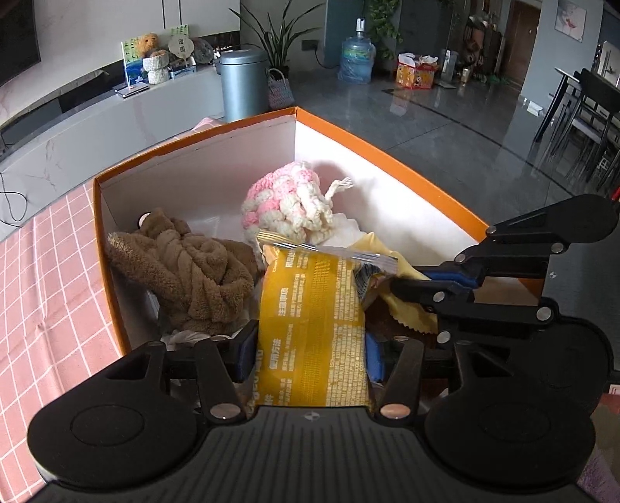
More than 5 cm between the camera and the yellow snack packet at (310, 329)?
a. No b. Yes
b. Yes
Which one's nearer, the brown plush towel at (186, 266) or the orange box at (426, 185)?
a. the orange box b. the brown plush towel
b. the brown plush towel
How far does the camera sit from the point at (168, 365)?
a. 8.2 cm b. 12.0 cm c. 17.6 cm
a. 8.2 cm
distance camera the point at (272, 365)
a. 34.2 cm b. 19.5 cm c. 11.1 cm
c. 11.1 cm
Can you tell how far the point at (515, 187) is from the camera?
a. 69.3 cm b. 119.7 cm
b. 119.7 cm
does the point at (388, 62) sit closer to the lens than the point at (183, 64) does
a. No b. Yes
a. No
Find the real distance, not the image one, between the yellow snack packet at (310, 329) and the orange box at (426, 185).
a. 6.4 cm b. 29.2 cm c. 13.7 cm
c. 13.7 cm
